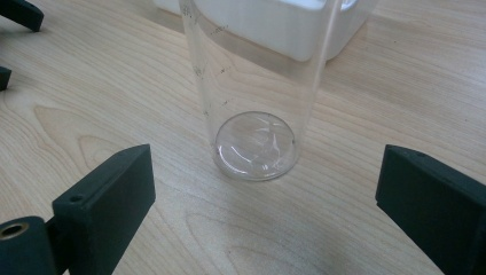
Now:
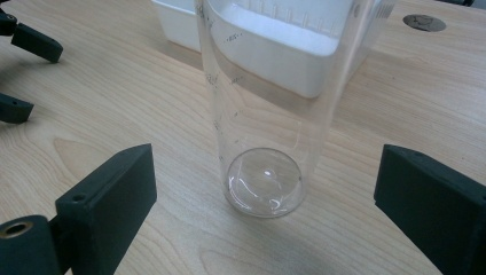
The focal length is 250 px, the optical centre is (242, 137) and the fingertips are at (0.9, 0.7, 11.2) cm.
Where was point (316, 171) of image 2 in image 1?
[310, 134]
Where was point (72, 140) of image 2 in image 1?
[54, 107]
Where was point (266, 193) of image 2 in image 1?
[257, 156]
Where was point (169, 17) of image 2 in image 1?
out of view
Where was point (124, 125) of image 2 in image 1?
[109, 92]
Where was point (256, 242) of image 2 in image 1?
[245, 205]
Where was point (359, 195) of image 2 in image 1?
[355, 158]
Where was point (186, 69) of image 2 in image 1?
[175, 36]
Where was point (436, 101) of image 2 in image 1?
[439, 64]
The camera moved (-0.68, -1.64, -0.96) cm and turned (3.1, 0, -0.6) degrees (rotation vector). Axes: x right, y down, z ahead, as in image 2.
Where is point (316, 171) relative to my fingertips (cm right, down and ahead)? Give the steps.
Same point in image 1: (310, 134)
Lens distortion: small
With the camera's turn undone = (310, 134) rotated by (-3.1, 0, 0.6) degrees = (310, 148)
Shift in y = 148 - 171 = -23 px
Pixels from centre = 148 - 137 = 11 px
Depth = (focal length * move down - pixels from centre * move ahead) / shift = (250 * (-1.64) - 11 * (-0.96)) / (-23) = (-410 - (-10.56)) / (-23) = -399.44 / (-23) = 17.4 cm
Right of the camera = (x - centre x) * depth / focal length = (316 - 242) * 17.4 / 250 = 5.2 cm
Down from the camera = (y - centre y) * depth / focal length = (171 - 137) * 17.4 / 250 = 2.4 cm
From the fingertips = (right, down, depth) - fingertips = (5.2, 2.4, 17.4) - (0.9, 0.7, 11.2) = (4.3, 1.7, 6.2) cm
Is that point where the fingertips would close? no
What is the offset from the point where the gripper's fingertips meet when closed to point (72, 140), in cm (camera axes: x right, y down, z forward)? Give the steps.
Same point in image 1: (54, 107)
Lens distortion: small
With the camera's turn undone = (54, 107) rotated by (-3.1, 0, 0.6) degrees = (55, 119)
Shift in y = 119 - 140 = -21 px
Pixels from centre = 119 - 137 = -18 px
Depth = (focal length * move down - pixels from centre * move ahead) / shift = (250 * (-1.64) - (-18) * (-0.96)) / (-21) = (-410 - 17.28) / (-21) = -427.28 / (-21) = 20.3 cm
Right of the camera = (x - centre x) * depth / focal length = (72 - 242) * 20.3 / 250 = -13.8 cm
Down from the camera = (y - centre y) * depth / focal length = (140 - 137) * 20.3 / 250 = 0.2 cm
From the fingertips = (right, down, depth) - fingertips = (-13.8, 0.2, 20.3) - (0.9, 0.7, 11.2) = (-14.7, -0.5, 9.1) cm
Is that point where the fingertips would close? no
